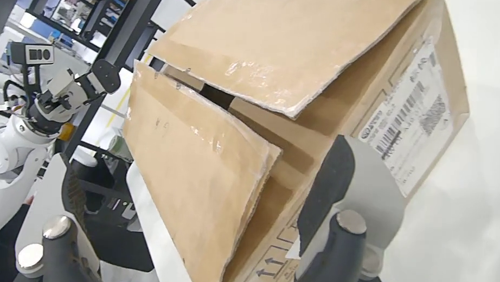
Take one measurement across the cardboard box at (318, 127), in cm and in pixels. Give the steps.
Actual span ≈ 31.3 cm
Endpoints: (140, 170), (466, 93)
Span in pixels = √((466 − 140)² + (170 − 93)²) = 335 px
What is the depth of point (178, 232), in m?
0.21
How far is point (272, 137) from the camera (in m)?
0.19
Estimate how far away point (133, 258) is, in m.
1.04
